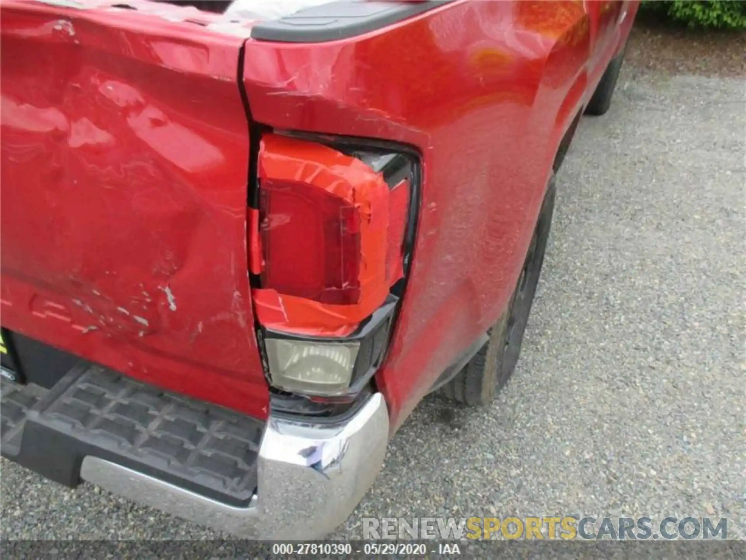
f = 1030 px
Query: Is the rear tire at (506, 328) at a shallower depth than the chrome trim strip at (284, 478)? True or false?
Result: False.
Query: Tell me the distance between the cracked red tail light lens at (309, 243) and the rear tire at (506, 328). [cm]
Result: Around 101 cm.
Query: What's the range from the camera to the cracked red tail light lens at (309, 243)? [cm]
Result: The depth is 152 cm.
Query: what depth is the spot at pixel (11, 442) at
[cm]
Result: I'd estimate 186 cm.
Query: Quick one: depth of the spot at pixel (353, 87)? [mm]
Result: I'd estimate 1449 mm.
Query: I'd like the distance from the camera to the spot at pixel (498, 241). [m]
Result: Approximately 2.00 m.
